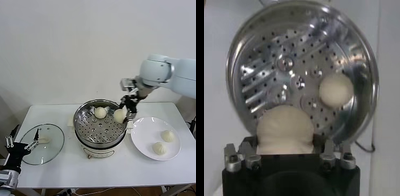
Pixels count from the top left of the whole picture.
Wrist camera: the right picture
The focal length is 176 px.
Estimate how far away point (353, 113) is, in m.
0.383
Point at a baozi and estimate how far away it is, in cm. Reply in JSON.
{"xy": [336, 89], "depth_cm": 37.1}
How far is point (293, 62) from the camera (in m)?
0.400
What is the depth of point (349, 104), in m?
0.396
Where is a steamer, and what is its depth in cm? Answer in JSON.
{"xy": [269, 63], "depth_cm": 39.1}
